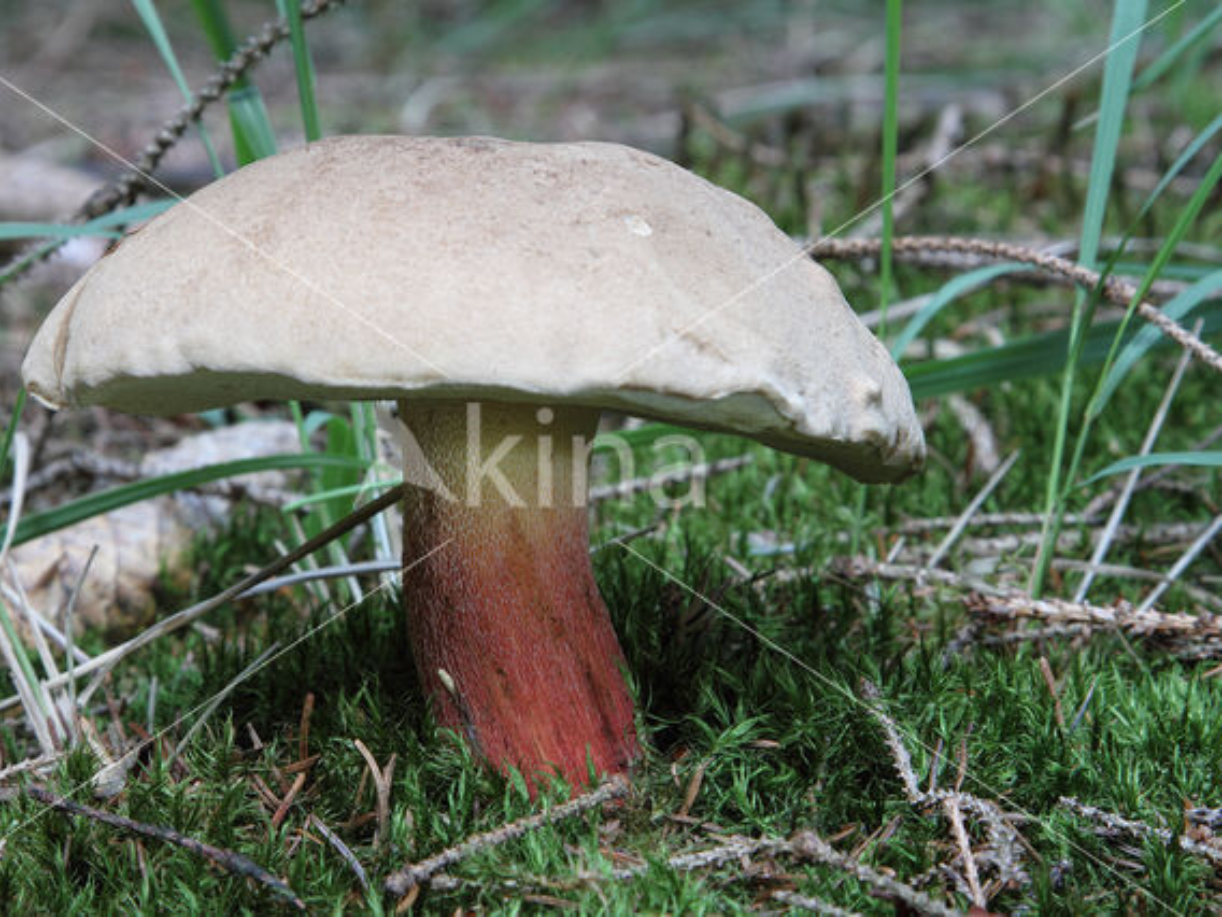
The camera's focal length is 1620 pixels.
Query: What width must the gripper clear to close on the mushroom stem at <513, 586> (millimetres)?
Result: That'd be about 27mm.
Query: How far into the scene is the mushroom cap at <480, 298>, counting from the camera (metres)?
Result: Looks like 0.19m.
